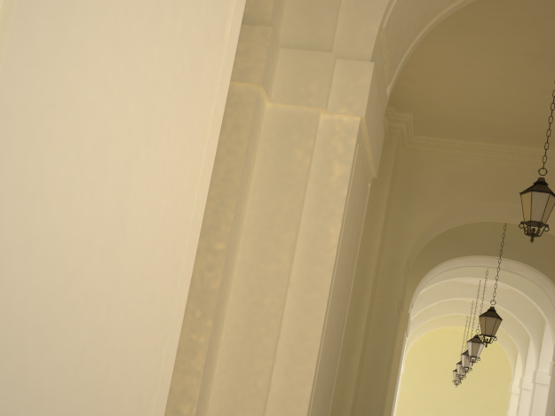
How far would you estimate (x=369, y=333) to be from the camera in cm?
1390

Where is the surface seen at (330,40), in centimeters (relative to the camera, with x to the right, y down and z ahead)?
(40, -123, 606)

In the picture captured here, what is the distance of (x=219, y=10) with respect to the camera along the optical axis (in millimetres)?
2571

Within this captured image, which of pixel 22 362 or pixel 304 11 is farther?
pixel 304 11

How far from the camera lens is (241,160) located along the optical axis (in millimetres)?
5606

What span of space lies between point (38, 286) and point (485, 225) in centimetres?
1779

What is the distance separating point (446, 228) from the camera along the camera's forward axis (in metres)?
15.5

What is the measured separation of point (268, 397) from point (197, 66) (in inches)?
140

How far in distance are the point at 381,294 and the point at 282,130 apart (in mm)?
8570

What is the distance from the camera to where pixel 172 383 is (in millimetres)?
5255

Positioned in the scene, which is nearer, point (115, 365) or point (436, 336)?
point (115, 365)

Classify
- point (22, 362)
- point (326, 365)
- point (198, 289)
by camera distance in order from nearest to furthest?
point (22, 362) → point (198, 289) → point (326, 365)

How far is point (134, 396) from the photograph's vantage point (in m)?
2.21

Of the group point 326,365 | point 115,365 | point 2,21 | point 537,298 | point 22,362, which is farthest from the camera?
point 537,298

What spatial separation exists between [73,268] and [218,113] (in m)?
1.04

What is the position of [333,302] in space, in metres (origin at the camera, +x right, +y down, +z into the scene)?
(0.43, 0.73, 5.92)

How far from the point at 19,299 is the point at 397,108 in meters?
12.4

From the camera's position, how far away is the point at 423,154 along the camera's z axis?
576 inches

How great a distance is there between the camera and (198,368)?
207 inches

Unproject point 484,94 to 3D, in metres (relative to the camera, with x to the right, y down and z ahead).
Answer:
(3.19, -1.72, 12.39)

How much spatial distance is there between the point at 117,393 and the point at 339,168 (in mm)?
3971

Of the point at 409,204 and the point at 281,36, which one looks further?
the point at 409,204

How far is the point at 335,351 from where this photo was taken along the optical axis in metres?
6.43
